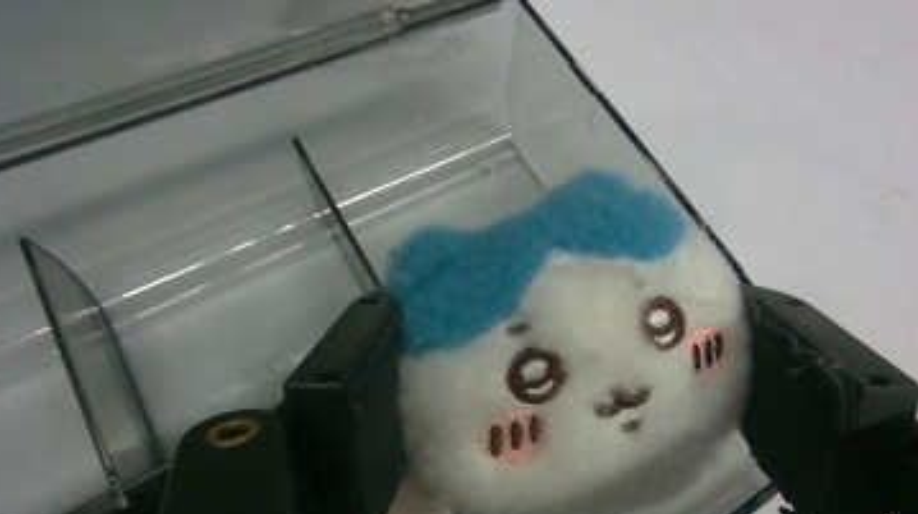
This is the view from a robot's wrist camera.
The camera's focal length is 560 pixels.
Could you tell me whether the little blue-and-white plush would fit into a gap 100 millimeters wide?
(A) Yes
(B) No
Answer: A
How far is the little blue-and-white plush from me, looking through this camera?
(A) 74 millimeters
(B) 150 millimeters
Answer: A
